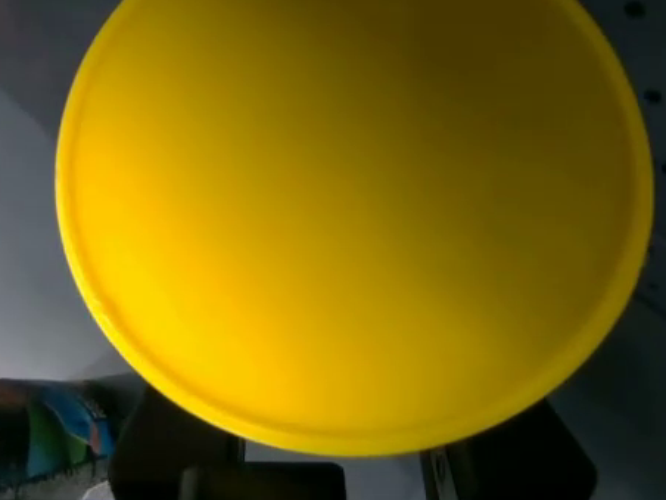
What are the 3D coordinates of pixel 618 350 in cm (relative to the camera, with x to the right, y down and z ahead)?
(15.1, 5.4, 27.5)

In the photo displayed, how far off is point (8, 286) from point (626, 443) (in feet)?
1.138

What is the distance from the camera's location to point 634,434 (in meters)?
0.263

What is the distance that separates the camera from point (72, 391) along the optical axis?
21.0 centimetres

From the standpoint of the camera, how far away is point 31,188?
286 mm

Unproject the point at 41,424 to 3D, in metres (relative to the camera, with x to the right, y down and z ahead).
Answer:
(-0.106, 0.064, 0.166)

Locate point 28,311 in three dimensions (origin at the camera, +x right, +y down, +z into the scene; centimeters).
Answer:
(-17.5, 3.6, 26.2)

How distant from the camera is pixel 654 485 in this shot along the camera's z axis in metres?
0.256

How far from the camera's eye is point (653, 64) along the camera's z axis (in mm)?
185

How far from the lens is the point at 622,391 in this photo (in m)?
0.269

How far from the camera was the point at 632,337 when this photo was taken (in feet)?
0.911

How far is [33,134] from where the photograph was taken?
29.7cm

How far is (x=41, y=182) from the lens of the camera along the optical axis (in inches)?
11.32
